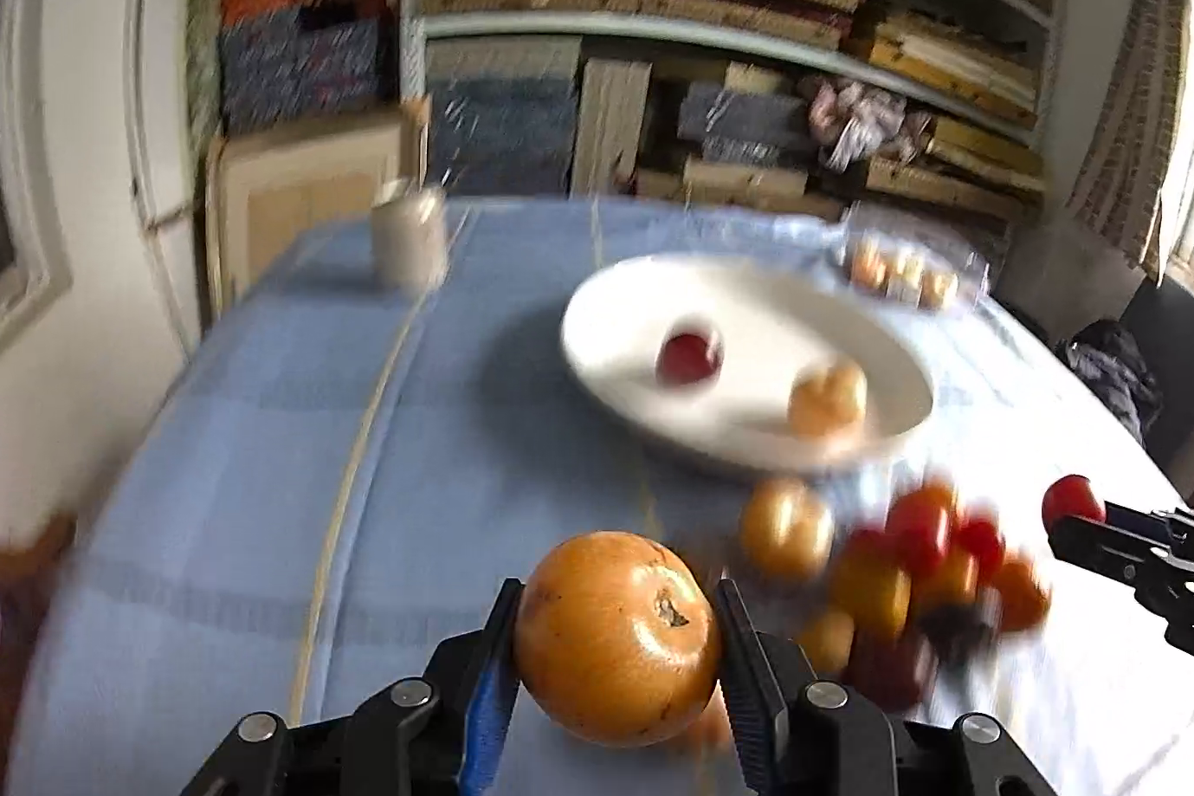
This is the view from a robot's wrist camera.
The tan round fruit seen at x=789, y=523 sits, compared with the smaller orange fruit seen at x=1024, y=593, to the left in the photo.
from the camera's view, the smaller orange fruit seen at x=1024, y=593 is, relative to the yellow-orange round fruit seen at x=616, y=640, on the right.
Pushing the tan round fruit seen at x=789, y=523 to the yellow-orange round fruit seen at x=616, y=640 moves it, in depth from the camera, closer
